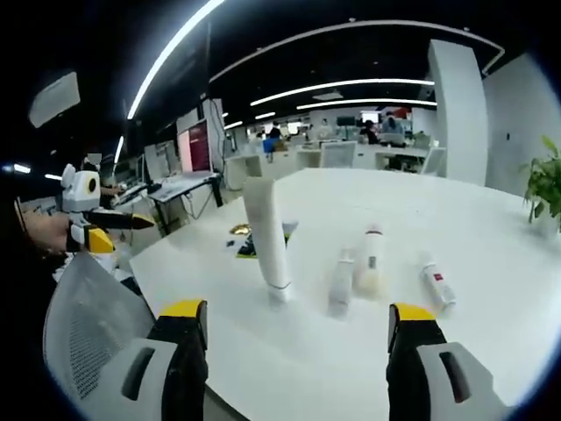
less depth (point (x=300, y=166) vs point (x=444, y=185)) = point (x=444, y=185)
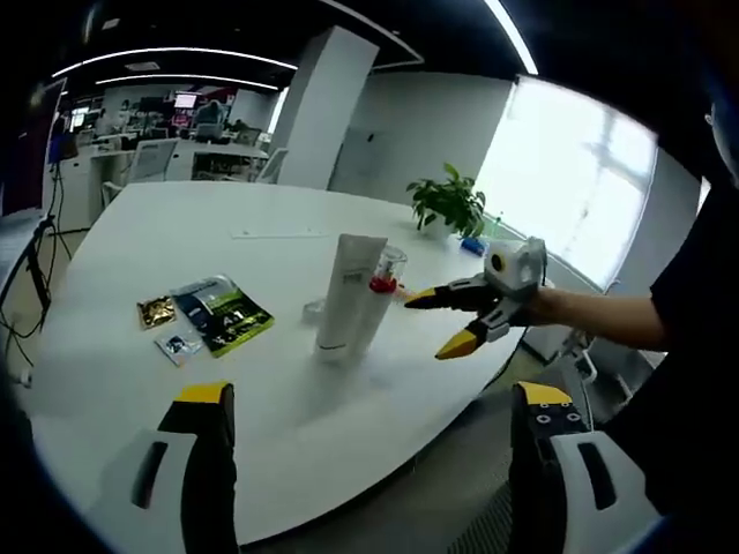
less depth (point (x=386, y=169) vs point (x=443, y=427)) = point (x=443, y=427)
